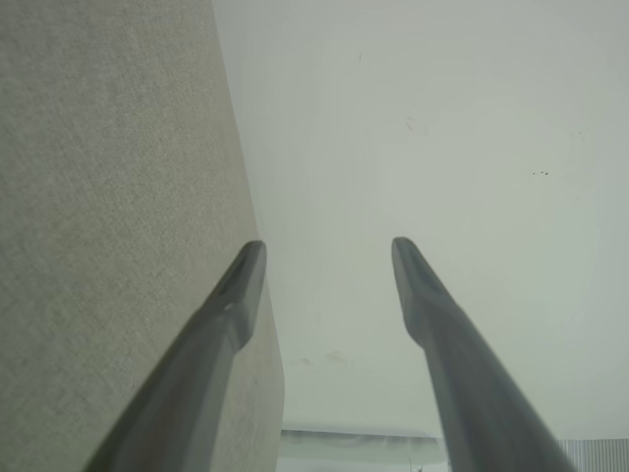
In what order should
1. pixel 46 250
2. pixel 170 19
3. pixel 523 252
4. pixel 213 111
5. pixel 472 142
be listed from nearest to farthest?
pixel 46 250, pixel 170 19, pixel 213 111, pixel 472 142, pixel 523 252

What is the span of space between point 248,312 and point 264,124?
53.7 centimetres

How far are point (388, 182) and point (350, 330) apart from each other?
462 mm

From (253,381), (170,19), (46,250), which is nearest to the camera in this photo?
(46,250)

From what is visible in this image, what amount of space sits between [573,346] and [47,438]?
1.16 metres

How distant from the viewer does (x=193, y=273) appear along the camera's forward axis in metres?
0.27

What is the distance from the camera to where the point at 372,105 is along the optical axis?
537mm

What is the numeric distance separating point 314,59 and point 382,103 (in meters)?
0.13

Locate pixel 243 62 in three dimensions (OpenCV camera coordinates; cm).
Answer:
(-11.3, -27.8, 51.7)

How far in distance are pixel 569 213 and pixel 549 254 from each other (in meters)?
0.11

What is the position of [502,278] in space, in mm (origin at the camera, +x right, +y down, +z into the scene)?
(456, 105, 744)

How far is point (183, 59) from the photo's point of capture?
256 millimetres

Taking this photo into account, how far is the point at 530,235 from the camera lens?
0.67 meters

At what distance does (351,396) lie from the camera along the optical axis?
1.08 metres

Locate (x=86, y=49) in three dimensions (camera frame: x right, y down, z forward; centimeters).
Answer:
(-11.3, -9.2, 16.1)

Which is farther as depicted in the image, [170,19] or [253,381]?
[253,381]

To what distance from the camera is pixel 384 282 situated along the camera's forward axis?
77.8 centimetres

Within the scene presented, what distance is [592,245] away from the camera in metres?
0.66

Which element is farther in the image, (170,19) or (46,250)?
(170,19)

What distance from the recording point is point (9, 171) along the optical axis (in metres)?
0.13

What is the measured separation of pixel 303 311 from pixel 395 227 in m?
0.34

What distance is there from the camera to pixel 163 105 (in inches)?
8.95

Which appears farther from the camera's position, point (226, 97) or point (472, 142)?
point (472, 142)
